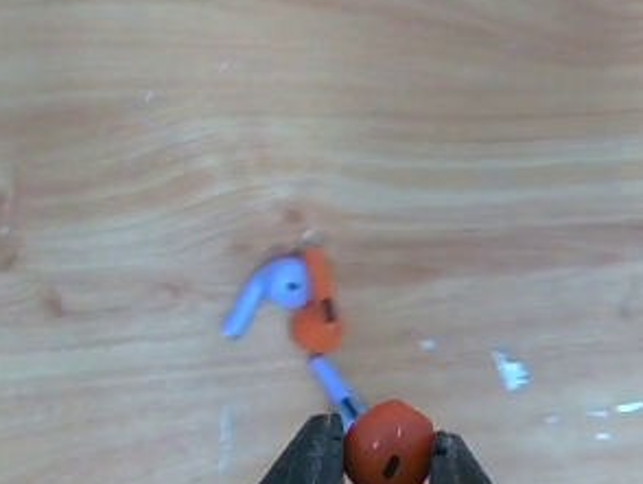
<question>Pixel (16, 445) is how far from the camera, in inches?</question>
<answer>10.6 inches.</answer>
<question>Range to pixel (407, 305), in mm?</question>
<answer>270 millimetres.</answer>
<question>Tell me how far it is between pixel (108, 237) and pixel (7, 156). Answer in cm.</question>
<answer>3.8 centimetres.</answer>
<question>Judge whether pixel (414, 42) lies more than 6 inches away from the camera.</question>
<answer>Yes.</answer>
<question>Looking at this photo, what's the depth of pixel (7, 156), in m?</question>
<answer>0.270 metres.</answer>
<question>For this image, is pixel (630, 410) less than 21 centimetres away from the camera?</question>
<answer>No.</answer>
